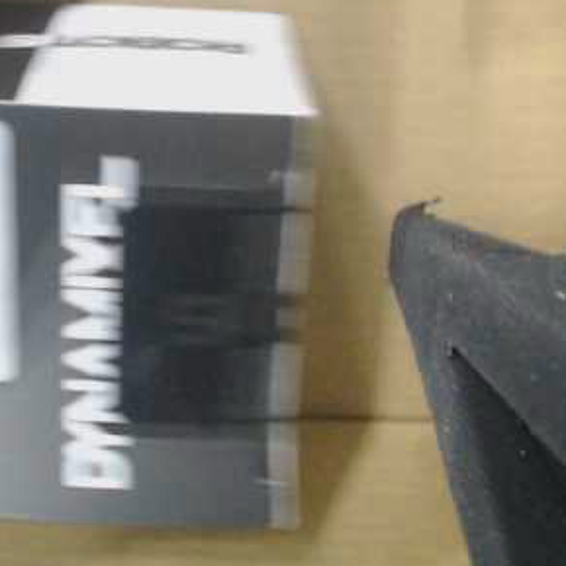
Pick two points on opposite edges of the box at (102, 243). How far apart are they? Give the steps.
Real span ~ 7.6 cm
Edges: (94, 524), (109, 7)
Span in the image = sqrt((109 - 94)**2 + (524 - 7)**2) = 517 px
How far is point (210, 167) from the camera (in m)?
0.152
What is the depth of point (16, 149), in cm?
15.4
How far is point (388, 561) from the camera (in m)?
0.222
